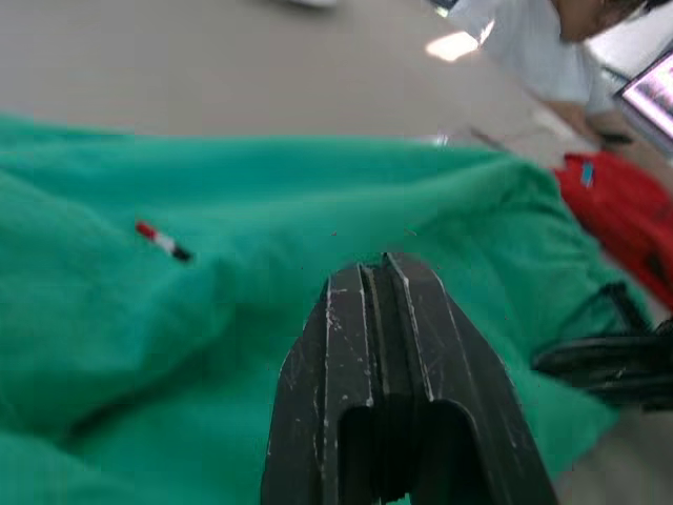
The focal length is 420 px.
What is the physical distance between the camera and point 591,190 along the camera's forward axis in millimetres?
389

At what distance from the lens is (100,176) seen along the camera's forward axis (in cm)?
15.8

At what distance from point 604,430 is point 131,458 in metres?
0.210

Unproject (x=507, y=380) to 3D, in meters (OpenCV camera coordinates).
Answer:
(0.025, 0.020, 0.060)

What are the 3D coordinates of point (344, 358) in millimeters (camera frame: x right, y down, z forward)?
(1, 17, 62)

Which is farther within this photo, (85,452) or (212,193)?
(212,193)

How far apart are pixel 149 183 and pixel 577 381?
0.752ft

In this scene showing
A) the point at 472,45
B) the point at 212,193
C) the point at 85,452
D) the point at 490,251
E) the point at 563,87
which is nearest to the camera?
the point at 85,452

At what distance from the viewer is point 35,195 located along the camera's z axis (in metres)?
0.136

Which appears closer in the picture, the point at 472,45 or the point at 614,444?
the point at 614,444

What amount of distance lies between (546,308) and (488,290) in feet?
0.124

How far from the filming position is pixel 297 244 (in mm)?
150

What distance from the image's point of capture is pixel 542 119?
509 millimetres

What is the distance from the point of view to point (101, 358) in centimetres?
11.4

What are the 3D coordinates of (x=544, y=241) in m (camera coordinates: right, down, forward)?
(0.137, -0.003, 0.271)

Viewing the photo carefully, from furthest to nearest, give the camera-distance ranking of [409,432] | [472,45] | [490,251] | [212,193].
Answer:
[472,45] > [490,251] > [212,193] > [409,432]

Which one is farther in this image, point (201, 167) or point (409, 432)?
point (201, 167)

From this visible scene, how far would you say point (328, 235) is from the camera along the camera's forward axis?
164 millimetres

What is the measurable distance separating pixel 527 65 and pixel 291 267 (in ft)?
3.025

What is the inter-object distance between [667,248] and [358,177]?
0.309m

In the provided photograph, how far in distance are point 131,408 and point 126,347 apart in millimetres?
18

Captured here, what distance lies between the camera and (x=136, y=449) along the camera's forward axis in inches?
4.43

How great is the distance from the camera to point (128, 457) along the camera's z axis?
111 mm
